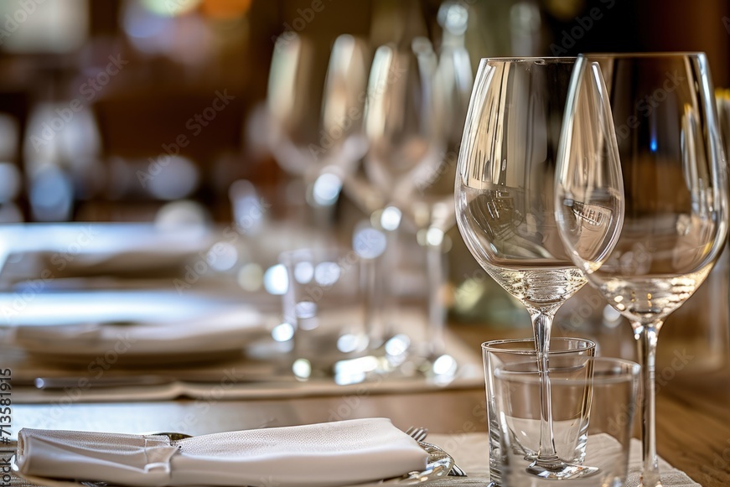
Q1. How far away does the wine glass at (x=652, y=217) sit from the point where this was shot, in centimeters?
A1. Looking through the camera, the wine glass at (x=652, y=217) is about 82 centimeters away.

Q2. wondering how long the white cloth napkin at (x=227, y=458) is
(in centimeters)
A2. In real life, the white cloth napkin at (x=227, y=458) is about 21 centimeters long.

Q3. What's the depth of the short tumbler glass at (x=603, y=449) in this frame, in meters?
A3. The distance from the camera to the short tumbler glass at (x=603, y=449) is 0.76 meters.

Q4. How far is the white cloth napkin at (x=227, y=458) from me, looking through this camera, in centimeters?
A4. The z-distance from the camera to the white cloth napkin at (x=227, y=458) is 79 centimeters.

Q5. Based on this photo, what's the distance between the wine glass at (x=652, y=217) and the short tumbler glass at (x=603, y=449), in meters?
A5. The actual distance between the wine glass at (x=652, y=217) and the short tumbler glass at (x=603, y=449) is close to 0.13 meters.

